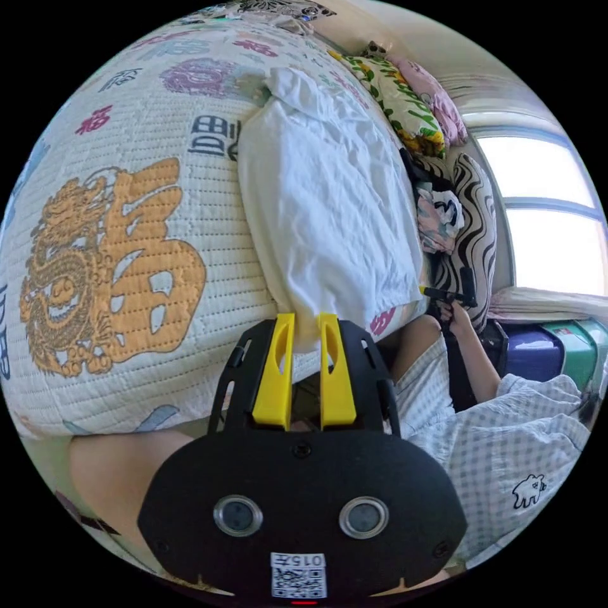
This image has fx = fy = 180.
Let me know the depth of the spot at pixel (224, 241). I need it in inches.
5.4 inches
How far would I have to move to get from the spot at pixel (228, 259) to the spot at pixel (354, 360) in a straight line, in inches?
5.0 inches
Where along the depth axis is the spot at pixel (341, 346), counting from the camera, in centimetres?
9.3 centimetres
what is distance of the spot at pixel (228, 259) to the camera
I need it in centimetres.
14.0 centimetres
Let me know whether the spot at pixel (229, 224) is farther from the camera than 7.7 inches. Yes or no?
No
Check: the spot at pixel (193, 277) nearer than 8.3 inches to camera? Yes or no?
Yes
